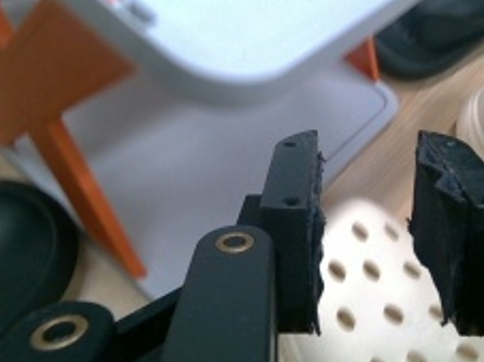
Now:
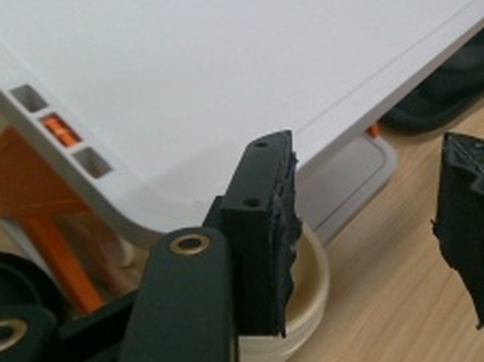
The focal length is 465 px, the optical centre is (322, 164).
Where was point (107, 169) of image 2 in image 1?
[153, 16]
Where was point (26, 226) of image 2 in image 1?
[42, 137]
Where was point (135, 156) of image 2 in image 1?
[178, 11]
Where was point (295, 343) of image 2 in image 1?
hidden
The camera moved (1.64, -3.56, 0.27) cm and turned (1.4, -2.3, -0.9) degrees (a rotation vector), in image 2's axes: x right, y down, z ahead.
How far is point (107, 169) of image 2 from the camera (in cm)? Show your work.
In image 1: (153, 16)
Lens distortion: small
Corrected for the turn = (153, 16) rotated by (-1.4, 2.3, 0.9) degrees = (177, 28)
Parallax in y = 28 - 169 = -141 px
Pixels from centre = 28 - 164 = -136 px
Depth = (focal length * move down - pixels from centre * move ahead) / parallax = (465 * (-3.56) - (-136) * 0.27) / (-141) = (-1655.4 - (-36.72)) / (-141) = -1618.68 / (-141) = 11.5 cm
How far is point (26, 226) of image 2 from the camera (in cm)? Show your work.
In image 1: (42, 137)
Lens distortion: small
Corrected for the turn = (42, 137) rotated by (-1.4, 2.3, 0.9) degrees = (68, 145)
Parallax in y = 145 - 226 = -81 px
Pixels from centre = 145 - 164 = -19 px
Depth = (focal length * move down - pixels from centre * move ahead) / parallax = (465 * (-3.56) - (-19) * 0.27) / (-81) = (-1655.4 - (-5.13)) / (-81) = -1650.27 / (-81) = 20.4 cm
